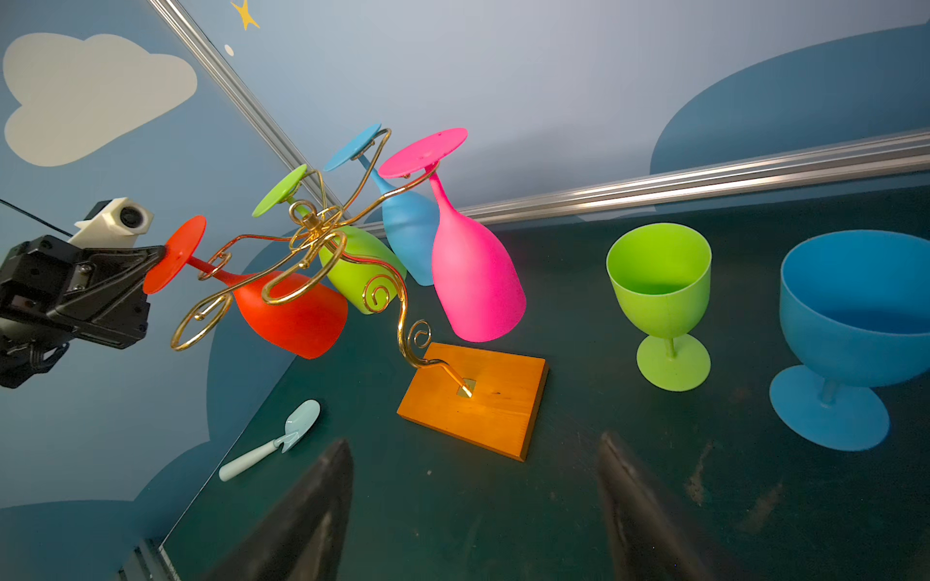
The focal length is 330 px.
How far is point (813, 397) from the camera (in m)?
0.305
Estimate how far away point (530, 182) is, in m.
0.615
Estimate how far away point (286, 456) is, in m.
0.581
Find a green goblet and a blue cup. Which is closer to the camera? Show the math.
Green goblet: pixel (660, 257), depth ≈ 33.2 cm
Blue cup: pixel (854, 275), depth ≈ 24.5 cm
Depths: 24.5 < 33.2
Closer: blue cup
